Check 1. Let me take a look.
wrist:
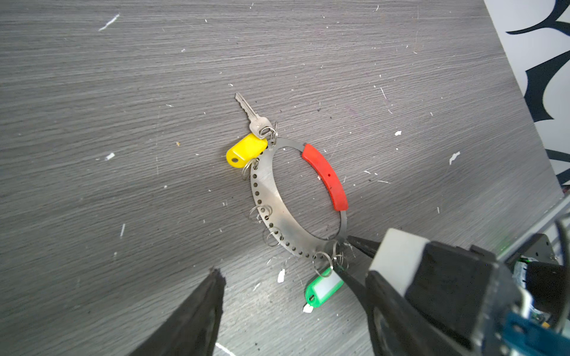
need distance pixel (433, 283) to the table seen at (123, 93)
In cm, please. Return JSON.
{"result_cm": 25.0}
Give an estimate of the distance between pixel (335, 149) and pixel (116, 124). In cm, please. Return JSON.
{"result_cm": 21.3}
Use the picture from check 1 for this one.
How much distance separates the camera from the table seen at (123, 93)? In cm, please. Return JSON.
{"result_cm": 17.5}
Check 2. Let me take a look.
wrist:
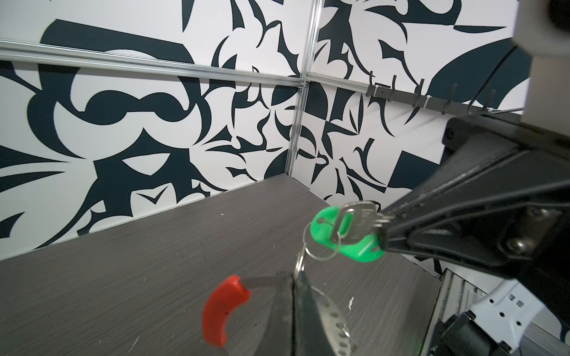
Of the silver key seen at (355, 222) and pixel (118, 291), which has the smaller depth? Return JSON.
{"result": "silver key seen at (355, 222)"}
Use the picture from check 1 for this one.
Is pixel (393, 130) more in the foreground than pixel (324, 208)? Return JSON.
{"result": false}
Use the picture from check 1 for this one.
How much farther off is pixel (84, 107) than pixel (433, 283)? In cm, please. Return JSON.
{"result_cm": 8.6}
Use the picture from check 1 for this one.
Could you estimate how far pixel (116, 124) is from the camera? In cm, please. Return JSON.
{"result_cm": 16.9}
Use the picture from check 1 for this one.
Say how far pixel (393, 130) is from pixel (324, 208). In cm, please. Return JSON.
{"result_cm": 14.8}
